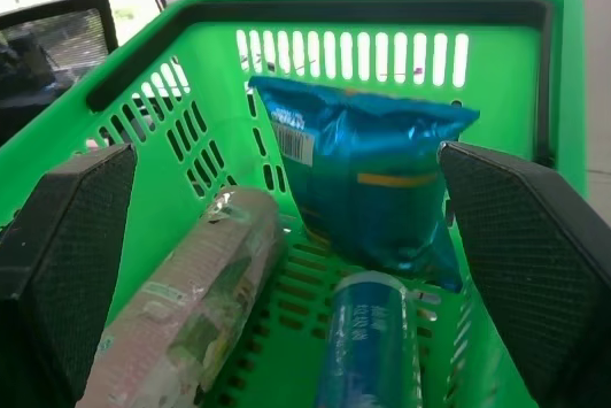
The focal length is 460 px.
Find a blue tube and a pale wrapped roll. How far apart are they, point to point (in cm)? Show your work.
Blue tube: at (372, 349), depth: about 24.1 cm
Pale wrapped roll: at (193, 303), depth: about 27.9 cm
Offset across the image: about 10.1 cm
Depth offset = 27.9 - 24.1 = 3.8 cm
Straight-line distance = sqrt(offset across the image^2 + depth offset^2) = sqrt(10.1^2 + 3.8^2) = 10.8 cm
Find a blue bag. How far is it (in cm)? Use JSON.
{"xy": [368, 170], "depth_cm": 27.3}
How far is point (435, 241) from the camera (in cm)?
29.1
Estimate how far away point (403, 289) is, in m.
0.272
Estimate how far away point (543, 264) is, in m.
0.068
